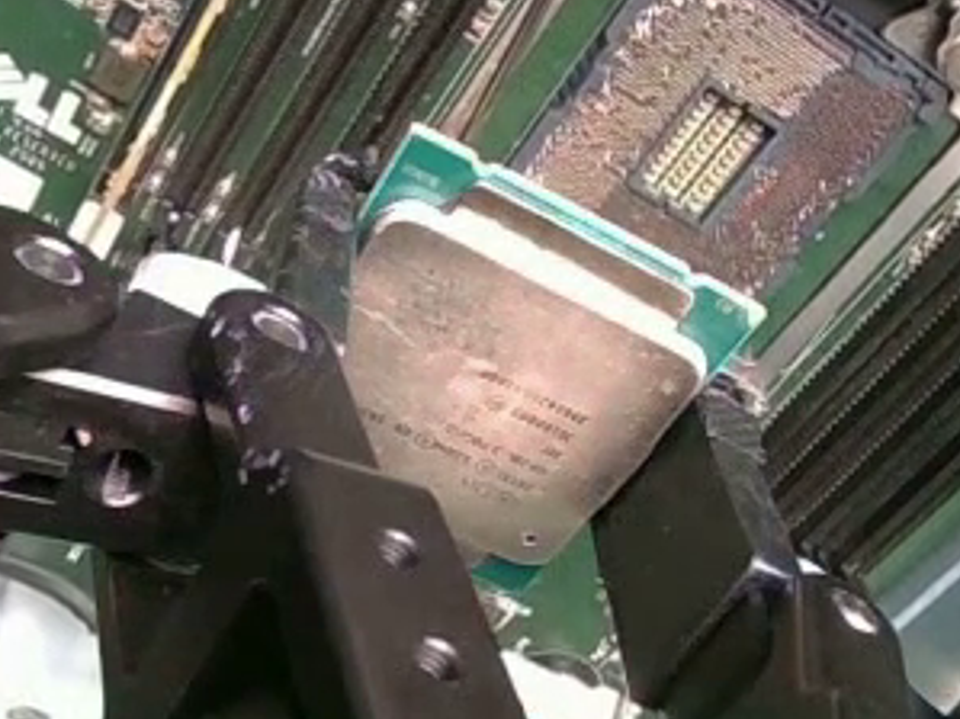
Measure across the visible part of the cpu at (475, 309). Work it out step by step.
Physical size ≈ 4.4 cm
Opposite edges: (364, 212), (644, 457)
Size in the image = √((644 - 364)² + (457 - 212)²) = 372 px
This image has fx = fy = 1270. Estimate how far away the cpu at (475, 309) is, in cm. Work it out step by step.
Depth = focal length × physical size / size in the image = 1270 × 4.4 / 372 = 15.0 cm
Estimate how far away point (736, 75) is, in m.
0.195
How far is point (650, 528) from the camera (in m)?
0.146
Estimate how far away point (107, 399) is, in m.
0.104
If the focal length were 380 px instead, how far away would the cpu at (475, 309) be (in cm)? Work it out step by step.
Depth = focal length × physical size / size in the image = 380 × 4.4 / 372 = 4.5 cm
